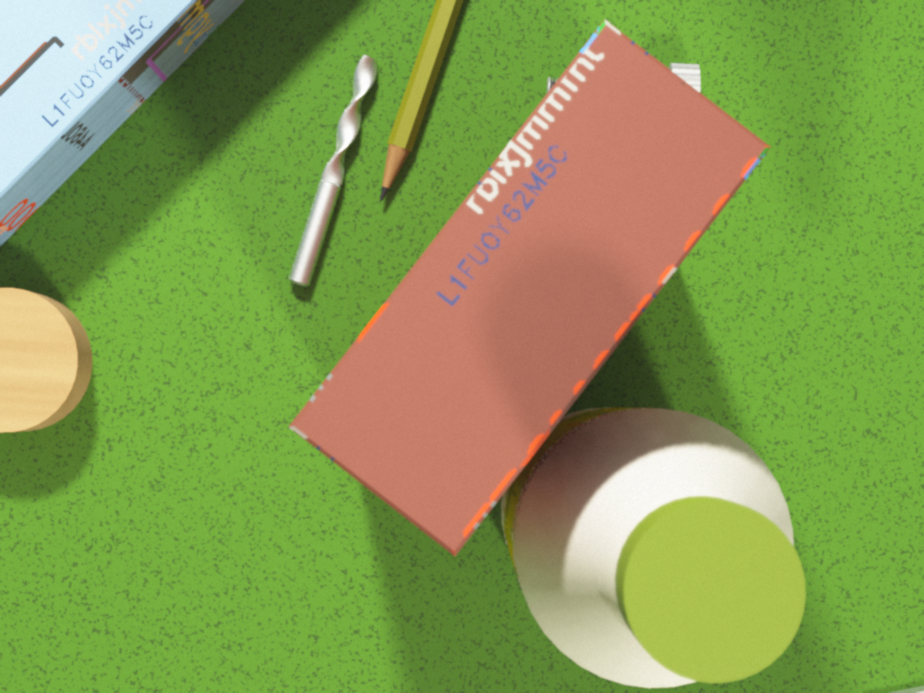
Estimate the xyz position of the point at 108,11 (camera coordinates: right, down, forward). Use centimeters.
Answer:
(-9.6, -9.1, 49.6)

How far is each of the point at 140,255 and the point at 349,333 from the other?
65 mm

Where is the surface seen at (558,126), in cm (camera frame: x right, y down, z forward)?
(1.9, -4.2, 35.3)

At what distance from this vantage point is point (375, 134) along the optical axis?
0.536 meters

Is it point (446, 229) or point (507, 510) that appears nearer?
point (446, 229)

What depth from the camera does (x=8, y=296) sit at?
51.4 centimetres

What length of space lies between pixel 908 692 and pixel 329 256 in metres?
0.209

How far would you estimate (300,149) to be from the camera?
1.758 ft

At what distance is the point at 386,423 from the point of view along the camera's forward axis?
0.352m

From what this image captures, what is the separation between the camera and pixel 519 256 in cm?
35.3

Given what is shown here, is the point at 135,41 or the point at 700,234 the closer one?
the point at 700,234

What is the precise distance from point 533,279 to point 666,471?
0.153ft

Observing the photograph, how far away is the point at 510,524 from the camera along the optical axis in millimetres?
432

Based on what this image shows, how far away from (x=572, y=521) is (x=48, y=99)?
21.1 cm

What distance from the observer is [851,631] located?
20.93 inches

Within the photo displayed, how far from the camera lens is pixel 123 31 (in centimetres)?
49.6
